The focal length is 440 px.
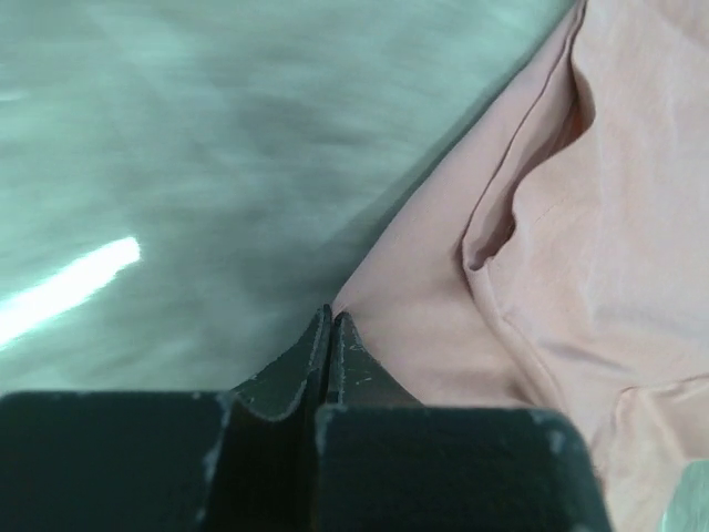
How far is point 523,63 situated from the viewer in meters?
0.184

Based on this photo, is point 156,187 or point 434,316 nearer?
point 156,187

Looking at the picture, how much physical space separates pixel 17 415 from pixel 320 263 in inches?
5.17

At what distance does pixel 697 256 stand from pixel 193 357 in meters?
0.259

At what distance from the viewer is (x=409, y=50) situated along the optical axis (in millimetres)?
165

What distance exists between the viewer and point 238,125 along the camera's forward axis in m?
0.146

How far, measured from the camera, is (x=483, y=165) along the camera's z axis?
0.178m

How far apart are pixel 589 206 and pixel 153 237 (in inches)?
7.28

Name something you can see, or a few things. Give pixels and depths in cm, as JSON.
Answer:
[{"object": "fabric", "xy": [576, 277], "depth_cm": 20.0}]

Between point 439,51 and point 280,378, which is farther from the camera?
point 439,51

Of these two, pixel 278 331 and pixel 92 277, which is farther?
pixel 278 331

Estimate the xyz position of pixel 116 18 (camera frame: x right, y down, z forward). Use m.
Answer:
(-0.071, -0.076, 0.129)

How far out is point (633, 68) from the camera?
0.661ft

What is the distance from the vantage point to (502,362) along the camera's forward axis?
0.192 m

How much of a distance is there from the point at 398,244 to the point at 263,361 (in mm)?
68

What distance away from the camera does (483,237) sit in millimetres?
182

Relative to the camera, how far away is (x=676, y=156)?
21.8 centimetres

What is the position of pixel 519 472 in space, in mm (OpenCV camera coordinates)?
(12, 14, 30)
